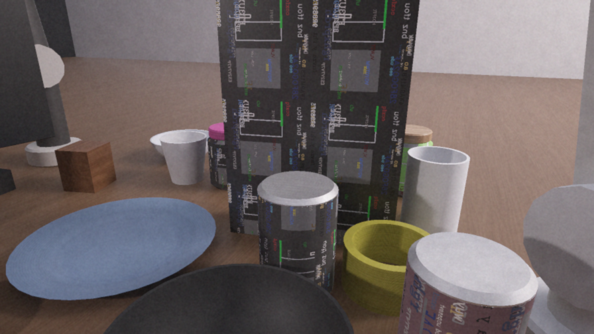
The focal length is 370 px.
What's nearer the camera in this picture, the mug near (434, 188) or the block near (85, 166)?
The mug
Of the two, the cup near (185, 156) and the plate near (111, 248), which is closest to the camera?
The plate
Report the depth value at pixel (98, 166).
58.0 cm
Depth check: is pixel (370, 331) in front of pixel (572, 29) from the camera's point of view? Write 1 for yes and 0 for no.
1
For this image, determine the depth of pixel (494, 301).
17.5 cm
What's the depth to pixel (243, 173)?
43.3 cm
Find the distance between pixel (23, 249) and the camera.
39.8 cm
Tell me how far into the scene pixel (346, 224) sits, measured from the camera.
42.8 cm
